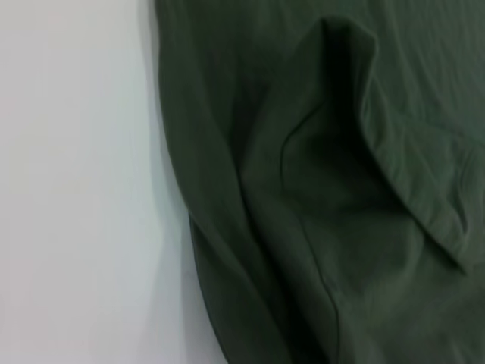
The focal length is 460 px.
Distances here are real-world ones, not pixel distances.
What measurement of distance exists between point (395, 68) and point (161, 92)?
0.574ft

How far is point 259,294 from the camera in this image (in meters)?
0.204

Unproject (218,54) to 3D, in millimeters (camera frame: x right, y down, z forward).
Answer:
(-10, -69, 243)

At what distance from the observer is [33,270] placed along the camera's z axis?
0.173m

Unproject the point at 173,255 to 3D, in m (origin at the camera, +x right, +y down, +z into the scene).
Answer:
(-0.028, 0.032, 0.207)

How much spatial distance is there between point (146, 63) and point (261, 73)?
0.065m

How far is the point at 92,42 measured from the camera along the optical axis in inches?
8.28

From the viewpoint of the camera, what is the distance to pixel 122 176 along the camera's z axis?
203mm

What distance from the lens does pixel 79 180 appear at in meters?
0.191

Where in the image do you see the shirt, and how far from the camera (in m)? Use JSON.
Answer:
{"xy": [318, 189], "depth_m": 0.230}

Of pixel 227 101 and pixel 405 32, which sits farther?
pixel 405 32

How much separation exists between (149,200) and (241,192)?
0.042m

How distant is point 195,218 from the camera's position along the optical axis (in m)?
0.213

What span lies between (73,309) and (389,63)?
0.824ft

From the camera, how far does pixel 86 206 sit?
0.191 m

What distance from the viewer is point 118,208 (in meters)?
0.198

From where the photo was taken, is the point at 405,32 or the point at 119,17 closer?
the point at 119,17

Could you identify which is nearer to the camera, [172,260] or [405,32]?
[172,260]
